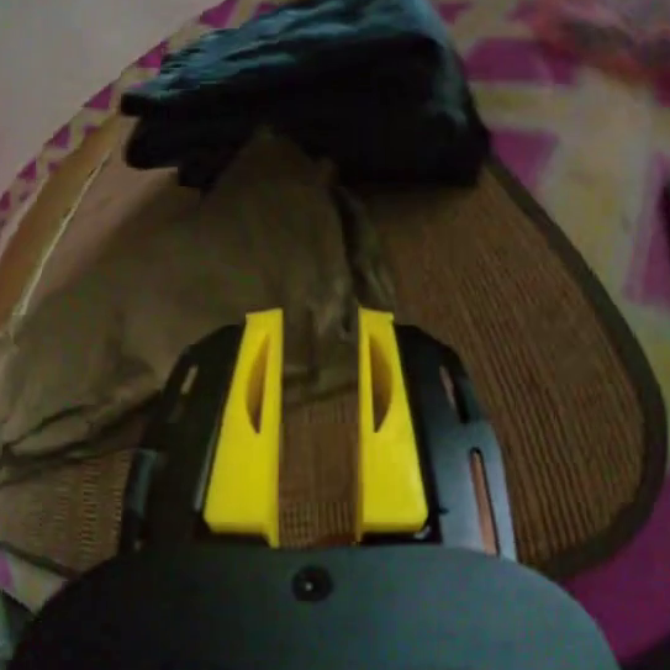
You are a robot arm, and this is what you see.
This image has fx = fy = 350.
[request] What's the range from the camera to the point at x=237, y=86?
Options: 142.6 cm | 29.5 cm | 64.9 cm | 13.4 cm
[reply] 29.5 cm
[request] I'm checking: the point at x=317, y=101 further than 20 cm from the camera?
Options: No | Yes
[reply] Yes
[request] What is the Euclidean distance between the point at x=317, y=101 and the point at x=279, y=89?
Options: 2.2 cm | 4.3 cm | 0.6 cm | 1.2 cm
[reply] 4.3 cm
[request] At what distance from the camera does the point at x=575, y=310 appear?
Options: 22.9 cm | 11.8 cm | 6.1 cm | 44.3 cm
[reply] 22.9 cm
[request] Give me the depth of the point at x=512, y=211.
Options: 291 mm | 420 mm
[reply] 291 mm
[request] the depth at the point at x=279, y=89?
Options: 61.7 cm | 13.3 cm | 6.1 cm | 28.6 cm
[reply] 28.6 cm
